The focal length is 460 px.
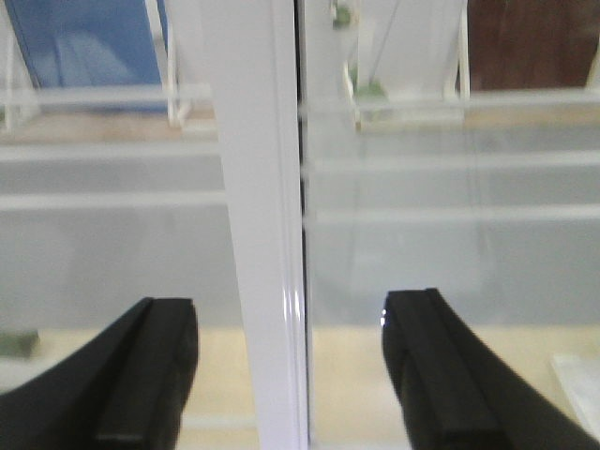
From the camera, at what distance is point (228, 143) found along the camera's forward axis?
45.1 centimetres

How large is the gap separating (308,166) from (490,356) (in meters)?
0.39

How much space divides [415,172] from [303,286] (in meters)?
0.19

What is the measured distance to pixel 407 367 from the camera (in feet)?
0.30

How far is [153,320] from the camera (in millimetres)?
101

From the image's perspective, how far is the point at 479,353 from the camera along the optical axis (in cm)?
8.8

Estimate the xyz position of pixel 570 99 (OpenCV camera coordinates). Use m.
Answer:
(0.257, -0.099, 0.424)

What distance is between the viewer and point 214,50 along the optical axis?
15.34 inches

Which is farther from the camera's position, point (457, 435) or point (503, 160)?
point (503, 160)

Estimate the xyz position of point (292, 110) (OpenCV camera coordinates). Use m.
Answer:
(0.004, -0.092, 0.433)

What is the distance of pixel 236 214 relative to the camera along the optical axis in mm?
495

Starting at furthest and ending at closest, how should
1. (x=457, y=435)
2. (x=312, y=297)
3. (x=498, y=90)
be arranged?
(x=312, y=297) → (x=498, y=90) → (x=457, y=435)

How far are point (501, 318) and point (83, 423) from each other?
24.99 inches

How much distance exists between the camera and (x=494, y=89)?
0.42 m

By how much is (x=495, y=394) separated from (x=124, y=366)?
67 millimetres

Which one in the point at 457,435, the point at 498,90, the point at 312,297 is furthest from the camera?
the point at 312,297

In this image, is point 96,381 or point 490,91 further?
point 490,91

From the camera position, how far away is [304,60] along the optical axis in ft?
1.33

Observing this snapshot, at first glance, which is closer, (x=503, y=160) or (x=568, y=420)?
(x=568, y=420)

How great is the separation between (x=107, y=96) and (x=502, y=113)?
0.38m

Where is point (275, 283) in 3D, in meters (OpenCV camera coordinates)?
(-0.017, 0.091, 0.552)

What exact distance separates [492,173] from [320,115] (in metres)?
0.19

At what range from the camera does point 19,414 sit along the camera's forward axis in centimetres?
6.8
